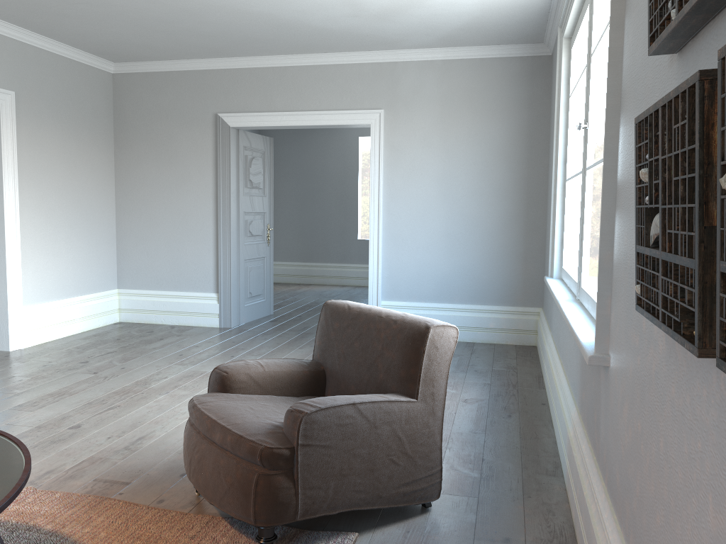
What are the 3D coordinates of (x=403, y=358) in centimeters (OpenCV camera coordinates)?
(16, 36, 252)

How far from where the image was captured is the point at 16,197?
5363 millimetres

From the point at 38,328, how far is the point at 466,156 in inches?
166

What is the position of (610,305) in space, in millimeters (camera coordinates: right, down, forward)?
(808, 123, 2056)

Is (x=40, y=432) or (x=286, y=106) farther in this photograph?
(x=286, y=106)

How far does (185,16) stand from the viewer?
4936mm

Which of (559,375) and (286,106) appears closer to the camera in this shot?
(559,375)

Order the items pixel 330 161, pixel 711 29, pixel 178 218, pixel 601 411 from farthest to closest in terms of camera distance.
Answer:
1. pixel 330 161
2. pixel 178 218
3. pixel 601 411
4. pixel 711 29

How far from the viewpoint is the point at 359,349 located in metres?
2.76

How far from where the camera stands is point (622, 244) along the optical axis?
1882 mm

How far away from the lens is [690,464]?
113cm

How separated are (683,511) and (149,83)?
654 cm

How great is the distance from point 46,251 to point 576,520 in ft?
16.9

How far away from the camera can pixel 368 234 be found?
12.7 meters

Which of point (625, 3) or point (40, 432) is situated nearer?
point (625, 3)

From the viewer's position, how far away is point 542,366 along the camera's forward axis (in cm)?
486

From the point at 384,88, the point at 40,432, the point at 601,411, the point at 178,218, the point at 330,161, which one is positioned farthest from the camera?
the point at 330,161

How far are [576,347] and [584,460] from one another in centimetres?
72

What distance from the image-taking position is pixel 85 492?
108 inches

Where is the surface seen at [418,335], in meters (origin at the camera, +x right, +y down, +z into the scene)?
(0.22, 0.27, 2.50)

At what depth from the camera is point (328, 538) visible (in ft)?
7.69

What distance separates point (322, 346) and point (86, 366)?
276 centimetres

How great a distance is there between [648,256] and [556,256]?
3.26 m
